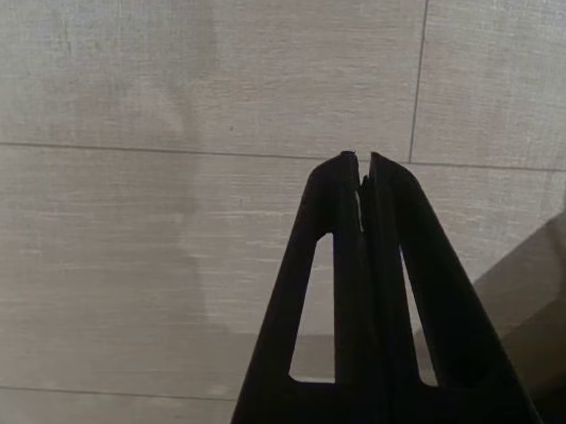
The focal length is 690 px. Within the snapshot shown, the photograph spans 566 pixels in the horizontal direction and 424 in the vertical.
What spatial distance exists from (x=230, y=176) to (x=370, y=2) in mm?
142

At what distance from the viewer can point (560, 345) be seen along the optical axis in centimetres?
49.6

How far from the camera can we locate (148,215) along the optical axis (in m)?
0.471

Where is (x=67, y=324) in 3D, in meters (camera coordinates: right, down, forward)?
(-0.157, 0.082, 0.509)

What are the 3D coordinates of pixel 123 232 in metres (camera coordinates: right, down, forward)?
(-0.108, 0.013, 0.476)

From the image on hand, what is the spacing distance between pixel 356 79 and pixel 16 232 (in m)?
0.255

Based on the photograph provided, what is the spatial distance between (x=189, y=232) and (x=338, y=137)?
121mm

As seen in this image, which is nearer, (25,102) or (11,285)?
(25,102)

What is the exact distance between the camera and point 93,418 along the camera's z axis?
543mm

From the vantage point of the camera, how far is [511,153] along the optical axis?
441mm

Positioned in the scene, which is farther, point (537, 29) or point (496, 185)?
point (496, 185)

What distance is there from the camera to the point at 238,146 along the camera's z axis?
447 millimetres

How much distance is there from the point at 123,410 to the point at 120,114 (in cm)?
23.7

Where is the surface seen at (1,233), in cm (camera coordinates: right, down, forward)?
(-19.4, 1.4, 48.2)

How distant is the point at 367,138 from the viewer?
441 millimetres

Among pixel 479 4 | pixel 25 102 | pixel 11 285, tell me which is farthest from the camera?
pixel 11 285

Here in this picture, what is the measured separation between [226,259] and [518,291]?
0.674 feet

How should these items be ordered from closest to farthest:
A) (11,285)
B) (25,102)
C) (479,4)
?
1. (479,4)
2. (25,102)
3. (11,285)

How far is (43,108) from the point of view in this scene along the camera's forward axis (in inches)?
17.49

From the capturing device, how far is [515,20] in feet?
1.339

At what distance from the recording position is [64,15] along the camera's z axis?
42.0 centimetres

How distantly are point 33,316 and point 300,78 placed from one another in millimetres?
262
